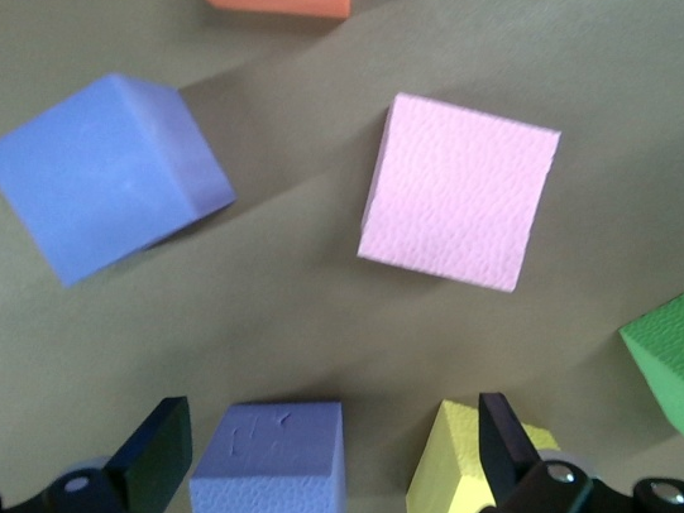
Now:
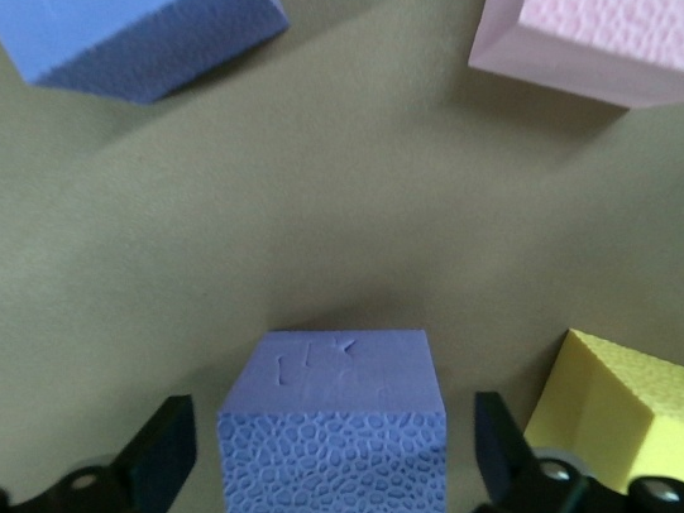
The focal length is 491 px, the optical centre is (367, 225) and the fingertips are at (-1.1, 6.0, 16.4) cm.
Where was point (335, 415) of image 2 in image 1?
[263, 478]
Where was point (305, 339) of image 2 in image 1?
[255, 412]
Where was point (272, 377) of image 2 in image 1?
[227, 448]
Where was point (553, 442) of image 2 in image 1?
[425, 486]
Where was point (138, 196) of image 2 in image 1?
[135, 314]
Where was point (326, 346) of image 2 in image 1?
[268, 420]
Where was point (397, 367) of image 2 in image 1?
[312, 437]
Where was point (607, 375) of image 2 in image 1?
[450, 442]
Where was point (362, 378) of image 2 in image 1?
[286, 448]
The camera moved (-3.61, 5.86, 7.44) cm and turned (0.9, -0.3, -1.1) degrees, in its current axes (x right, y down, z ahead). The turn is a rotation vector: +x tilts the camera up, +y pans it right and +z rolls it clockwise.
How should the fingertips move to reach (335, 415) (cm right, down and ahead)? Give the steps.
In image 1: (263, 478)
Lens distortion: small
Without the rotation = (263, 478) rotated by (-0.9, 0.3, 1.1) degrees = (260, 486)
Disparity in x = 260 - 335 = -75 px
Pixels from centre = 260 - 367 = -107 px
Depth = (focal length * move right - pixels from centre * move ahead) / disparity = (491 * (-3.61) - (-107) * 7.44) / (-75) = (-1772.51 - (-796.08)) / (-75) = -976.43 / (-75) = 13.0 cm
Right of the camera = (x - centre x) * depth / focal length = (335 - 367) * 13.0 / 491 = -0.8 cm
Down from the camera = (y - centre y) * depth / focal length = (415 - 225) * 13.0 / 491 = 5.0 cm
Offset = (right, down, depth) - fingertips = (-0.8, 5.0, 13.0) - (-1.1, 6.0, 16.4) = (0.3, -1.0, -3.4) cm
Is that point where the fingertips would close? maybe
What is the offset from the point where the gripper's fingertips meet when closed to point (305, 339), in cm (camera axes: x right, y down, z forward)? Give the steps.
In image 1: (255, 412)
Lens distortion: small
Without the rotation = (255, 412) rotated by (-0.9, 0.3, 1.1) degrees = (253, 418)
Disparity in y = 418 - 339 = 79 px
Pixels from centre = 418 - 225 = 193 px
Depth = (focal length * move down - pixels from centre * move ahead) / disparity = (491 * 5.86 - 193 * 7.44) / 79 = (2877.26 - 1435.92) / 79 = 1441.34 / 79 = 18.2 cm
Right of the camera = (x - centre x) * depth / focal length = (305 - 367) * 18.2 / 491 = -2.3 cm
Down from the camera = (y - centre y) * depth / focal length = (339 - 225) * 18.2 / 491 = 4.2 cm
Offset = (right, down, depth) - fingertips = (-2.3, 4.2, 18.2) - (-1.1, 6.0, 16.4) = (-1.2, -1.8, 1.8) cm
Is that point where the fingertips would close? no
